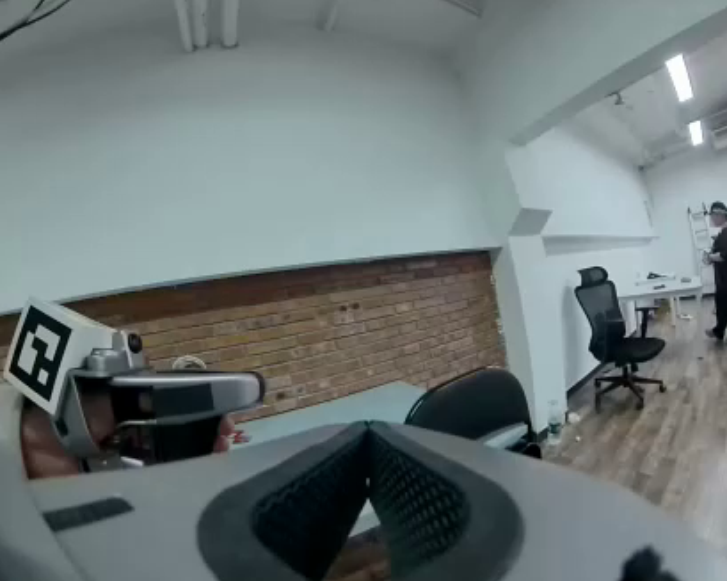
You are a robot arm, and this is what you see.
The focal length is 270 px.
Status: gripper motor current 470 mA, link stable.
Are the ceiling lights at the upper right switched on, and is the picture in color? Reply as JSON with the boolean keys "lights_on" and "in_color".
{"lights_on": true, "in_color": true}
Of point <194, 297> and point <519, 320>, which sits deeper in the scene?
point <519, 320>
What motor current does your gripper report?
470 mA
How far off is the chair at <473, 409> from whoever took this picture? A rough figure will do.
The depth is 0.6 m.
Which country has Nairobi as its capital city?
Nairobi is the capital of Kenya.
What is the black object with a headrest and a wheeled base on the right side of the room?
It is an office chair.
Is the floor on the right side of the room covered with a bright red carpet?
No, it looks like wood.
